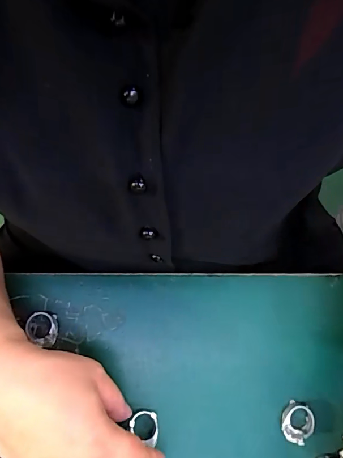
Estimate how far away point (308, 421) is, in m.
0.267
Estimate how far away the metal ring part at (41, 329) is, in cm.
29.2
